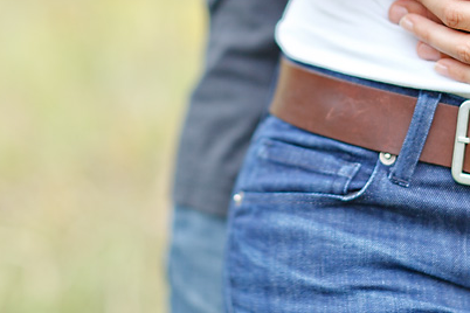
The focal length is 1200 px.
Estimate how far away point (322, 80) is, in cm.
75.4
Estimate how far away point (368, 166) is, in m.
0.731
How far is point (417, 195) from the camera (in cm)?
72.0
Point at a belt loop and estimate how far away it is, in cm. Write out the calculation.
Location: (415, 137)
Edge pixels: (398, 185), (432, 91)
Span in the image = sqrt((432 - 398)**2 + (185 - 91)**2) = 100 px
Physical span ~ 6.0 cm
Distance from the camera = focal length * physical span / span in the image = 1200 * 6.0 / 100 = 72.0 cm
